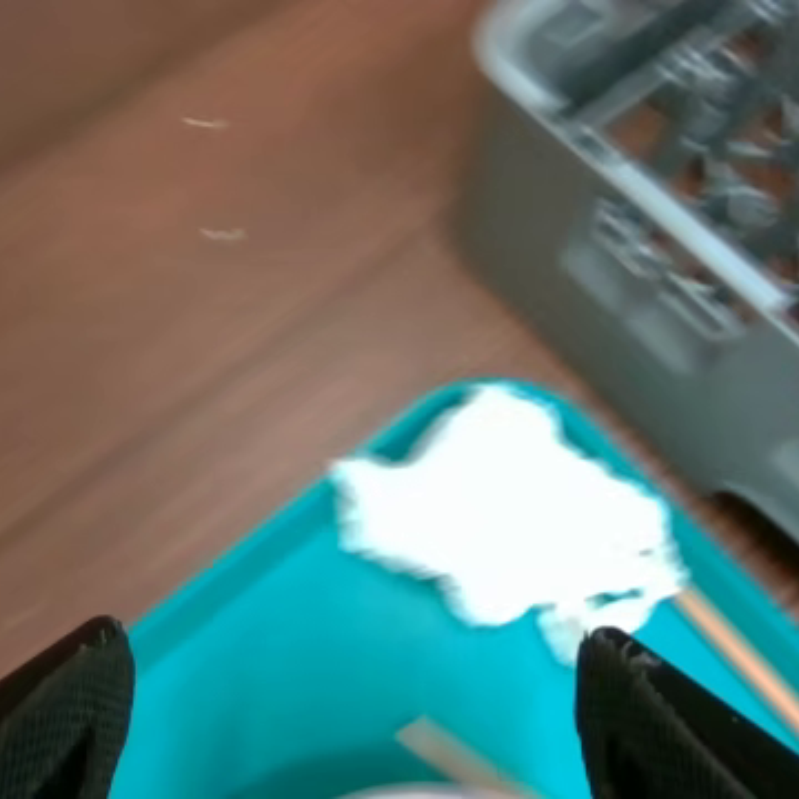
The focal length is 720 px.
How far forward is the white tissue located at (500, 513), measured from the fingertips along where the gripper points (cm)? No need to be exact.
~14 cm
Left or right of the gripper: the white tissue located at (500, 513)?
right
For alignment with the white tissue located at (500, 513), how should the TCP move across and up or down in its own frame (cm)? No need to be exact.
right by 5 cm and down by 7 cm
